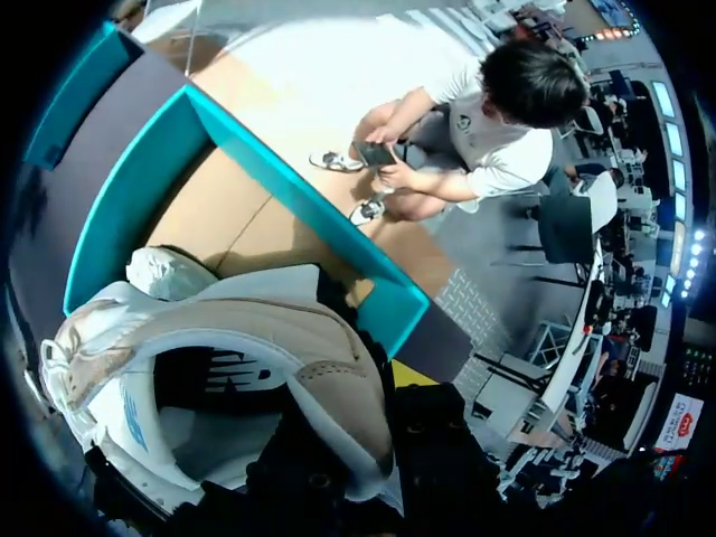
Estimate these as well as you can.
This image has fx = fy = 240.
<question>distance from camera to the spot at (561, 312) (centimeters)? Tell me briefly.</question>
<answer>Close to 242.3 cm.</answer>
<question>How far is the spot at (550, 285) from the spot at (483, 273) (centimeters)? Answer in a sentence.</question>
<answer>The distance is about 135.4 cm.</answer>
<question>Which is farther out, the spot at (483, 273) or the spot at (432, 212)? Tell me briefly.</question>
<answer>The spot at (483, 273).</answer>
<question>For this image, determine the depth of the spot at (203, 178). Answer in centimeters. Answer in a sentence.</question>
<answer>The camera is 25.0 cm from the spot at (203, 178).</answer>
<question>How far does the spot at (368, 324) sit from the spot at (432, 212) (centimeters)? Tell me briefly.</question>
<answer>~55.6 cm</answer>
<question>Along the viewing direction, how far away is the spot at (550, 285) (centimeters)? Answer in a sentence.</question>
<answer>It's 216.5 cm away.</answer>
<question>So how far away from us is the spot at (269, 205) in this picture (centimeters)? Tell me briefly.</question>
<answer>29.8 cm, roughly.</answer>
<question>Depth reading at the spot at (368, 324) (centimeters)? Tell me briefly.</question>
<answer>31.7 cm.</answer>
